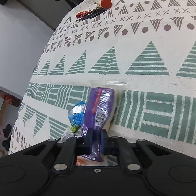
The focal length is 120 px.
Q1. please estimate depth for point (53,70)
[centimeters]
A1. It's about 34.8 cm away.

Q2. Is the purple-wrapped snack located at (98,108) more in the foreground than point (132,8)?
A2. yes

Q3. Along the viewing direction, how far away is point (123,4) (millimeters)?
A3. It's about 285 mm away.

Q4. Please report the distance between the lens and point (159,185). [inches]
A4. Maybe 1.5 in.

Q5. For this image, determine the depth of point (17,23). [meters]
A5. It's 0.984 m away.

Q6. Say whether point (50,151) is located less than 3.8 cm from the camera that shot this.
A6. no

